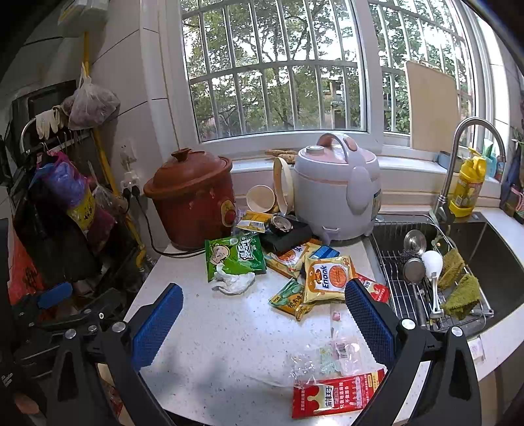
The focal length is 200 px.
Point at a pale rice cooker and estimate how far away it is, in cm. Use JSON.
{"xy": [335, 179], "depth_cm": 35.3}
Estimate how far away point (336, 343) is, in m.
0.26
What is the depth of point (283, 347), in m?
0.28
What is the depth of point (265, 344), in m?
0.28
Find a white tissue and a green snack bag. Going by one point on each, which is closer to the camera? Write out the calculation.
White tissue: pixel (230, 284), depth ~ 37.5 cm
Green snack bag: pixel (241, 255), depth ~ 42.2 cm
Depths: 37.5 < 42.2
Answer: white tissue
